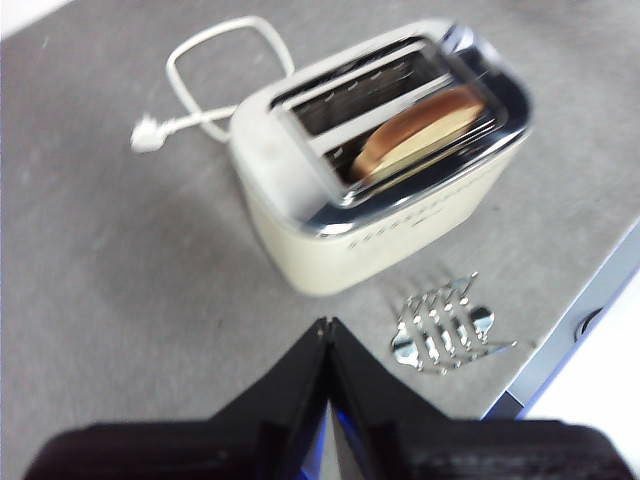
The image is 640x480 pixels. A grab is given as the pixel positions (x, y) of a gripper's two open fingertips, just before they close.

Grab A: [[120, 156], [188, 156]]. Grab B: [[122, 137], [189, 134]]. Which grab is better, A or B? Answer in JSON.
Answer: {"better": "B", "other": "misses"}

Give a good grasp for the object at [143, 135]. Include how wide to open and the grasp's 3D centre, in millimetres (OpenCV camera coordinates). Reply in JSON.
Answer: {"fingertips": [[128, 124], [173, 149]], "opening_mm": 70, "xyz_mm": [-217, -128, 560]}

